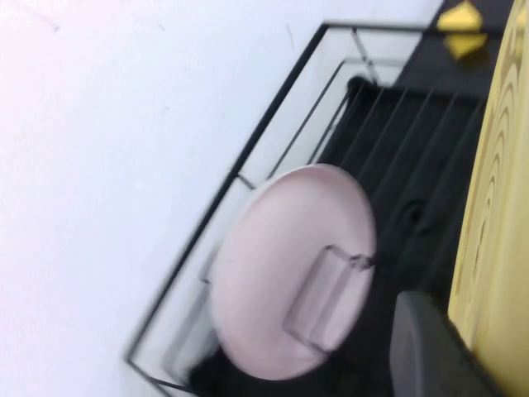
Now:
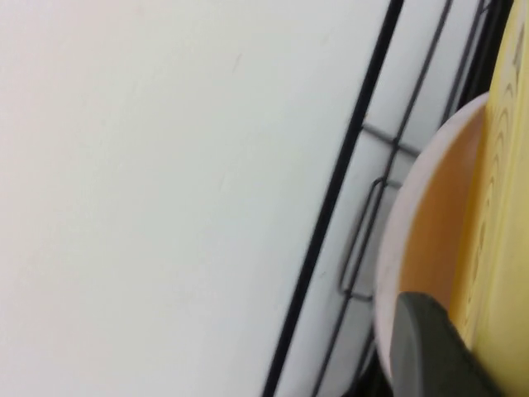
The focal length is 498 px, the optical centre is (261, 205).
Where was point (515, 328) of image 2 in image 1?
on the gripper
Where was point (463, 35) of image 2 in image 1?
[314, 138]
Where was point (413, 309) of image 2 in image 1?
on the gripper
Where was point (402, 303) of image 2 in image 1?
on the gripper
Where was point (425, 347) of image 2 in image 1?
on the gripper
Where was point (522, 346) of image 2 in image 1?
on the gripper
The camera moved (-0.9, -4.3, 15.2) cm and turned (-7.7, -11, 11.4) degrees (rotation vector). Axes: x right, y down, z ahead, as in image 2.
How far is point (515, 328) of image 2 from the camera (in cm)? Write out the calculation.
Match in image 1: it moves with the camera, so can't triangulate
Depth ≈ 9.6 cm
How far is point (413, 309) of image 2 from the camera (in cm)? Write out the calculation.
Match in image 1: it moves with the camera, so can't triangulate
Depth ≈ 10.1 cm
